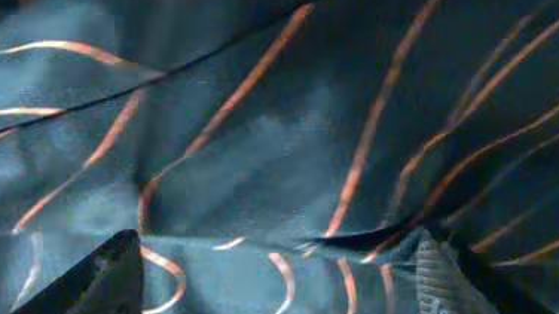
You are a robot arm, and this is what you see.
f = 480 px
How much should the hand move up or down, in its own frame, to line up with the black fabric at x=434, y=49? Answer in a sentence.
The up/down move of the end effector in its own frame that lines it up with the black fabric at x=434, y=49 is 1.6 in up.
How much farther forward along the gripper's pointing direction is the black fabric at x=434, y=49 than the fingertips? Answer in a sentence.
The forward distance from the fingertips along the approach axis to the black fabric at x=434, y=49 is 0.4 in.
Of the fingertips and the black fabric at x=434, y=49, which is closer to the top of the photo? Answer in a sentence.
The black fabric at x=434, y=49 is nearer the top of the photo than the fingertips.
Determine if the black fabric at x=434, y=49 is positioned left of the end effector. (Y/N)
N
